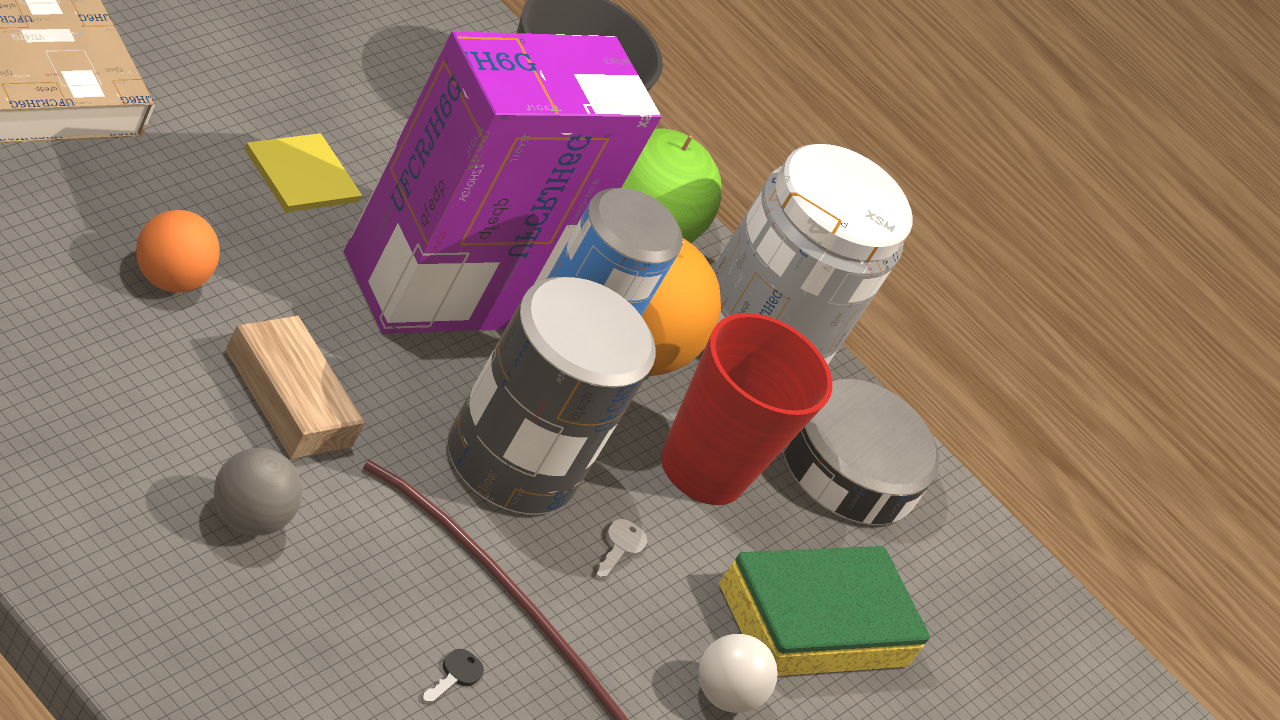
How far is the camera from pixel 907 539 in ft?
5.330

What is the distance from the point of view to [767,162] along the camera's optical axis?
10.800 feet

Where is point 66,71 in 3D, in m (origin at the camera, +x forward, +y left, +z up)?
(1.561, 0.308, 0.155)

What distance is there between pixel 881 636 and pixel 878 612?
0.054 ft

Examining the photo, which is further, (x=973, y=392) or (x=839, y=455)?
(x=973, y=392)

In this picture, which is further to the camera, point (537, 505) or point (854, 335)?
point (854, 335)

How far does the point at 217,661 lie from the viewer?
4.470ft

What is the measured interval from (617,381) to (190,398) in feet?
0.714

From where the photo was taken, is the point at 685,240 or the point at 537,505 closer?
the point at 537,505

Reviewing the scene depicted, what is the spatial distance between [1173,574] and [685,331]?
1623 mm

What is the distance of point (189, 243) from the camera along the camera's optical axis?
4.885 ft

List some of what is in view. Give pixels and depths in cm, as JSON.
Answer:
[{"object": "jar", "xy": [816, 244], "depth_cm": 159.8}, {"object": "block", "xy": [294, 386], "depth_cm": 147.5}]

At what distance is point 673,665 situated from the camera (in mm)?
1483

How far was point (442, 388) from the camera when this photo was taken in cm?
155.2

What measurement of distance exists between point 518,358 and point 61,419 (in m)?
0.227

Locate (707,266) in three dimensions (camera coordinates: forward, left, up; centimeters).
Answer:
(160.0, -3.7, 5.1)

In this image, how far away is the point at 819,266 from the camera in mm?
1599

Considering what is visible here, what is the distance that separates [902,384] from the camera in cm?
311.9
